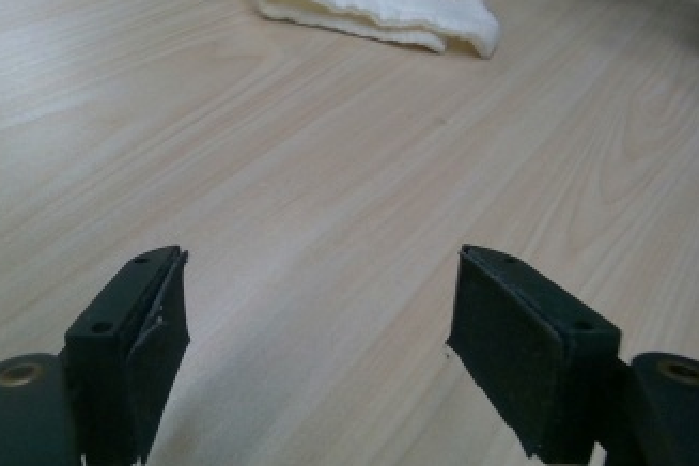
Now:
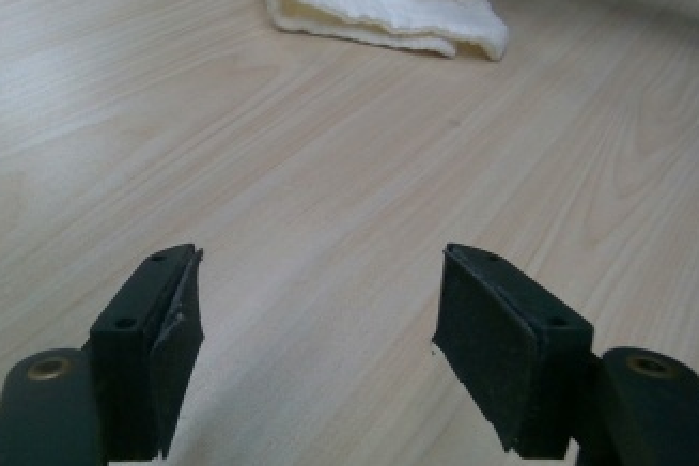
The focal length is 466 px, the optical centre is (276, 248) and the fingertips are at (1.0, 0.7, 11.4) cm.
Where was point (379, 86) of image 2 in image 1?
[364, 80]
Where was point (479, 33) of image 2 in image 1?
[470, 28]
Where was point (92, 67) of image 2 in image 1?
[63, 50]
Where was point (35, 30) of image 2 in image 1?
[3, 8]
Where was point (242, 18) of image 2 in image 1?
[225, 3]
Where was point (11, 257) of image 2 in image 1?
out of view
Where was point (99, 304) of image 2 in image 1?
[61, 303]
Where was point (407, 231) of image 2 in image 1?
[386, 233]
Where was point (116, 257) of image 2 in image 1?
[78, 253]
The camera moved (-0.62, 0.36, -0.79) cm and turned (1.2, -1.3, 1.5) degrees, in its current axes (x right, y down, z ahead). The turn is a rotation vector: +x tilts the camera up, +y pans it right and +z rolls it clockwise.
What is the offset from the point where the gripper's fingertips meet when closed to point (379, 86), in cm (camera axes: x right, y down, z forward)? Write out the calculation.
In image 1: (364, 80)
Lens distortion: small
Without the rotation = (364, 80) rotated by (-1.2, 1.3, -1.5) degrees = (370, 88)
Parallax in x = 370 - 379 = -9 px, too small to triangulate
Depth by eye ~ 24.2 cm
Right of the camera = (x - centre x) * depth / focal length = (379 - 276) * 24.2 / 466 = 5.3 cm
Down from the camera = (y - centre y) * depth / focal length = (86 - 248) * 24.2 / 466 = -8.4 cm
Offset = (right, down, depth) - fingertips = (5.3, -8.4, 24.2) - (1.0, 0.7, 11.4) = (4.3, -9.1, 12.8) cm
Between the fingers? no
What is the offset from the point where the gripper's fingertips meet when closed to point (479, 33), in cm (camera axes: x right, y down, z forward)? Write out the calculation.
In image 1: (470, 28)
Lens distortion: small
Without the rotation = (470, 28) rotated by (-1.2, 1.3, -1.5) degrees = (475, 33)
Parallax in x = 475 - 479 = -4 px, too small to triangulate
Depth by eye ~ 26.6 cm
Right of the camera ~ 11.8 cm
Down from the camera ~ -12.4 cm
Offset = (right, down, depth) - fingertips = (11.8, -12.4, 26.6) - (1.0, 0.7, 11.4) = (10.8, -13.1, 15.2) cm
Between the fingers? no
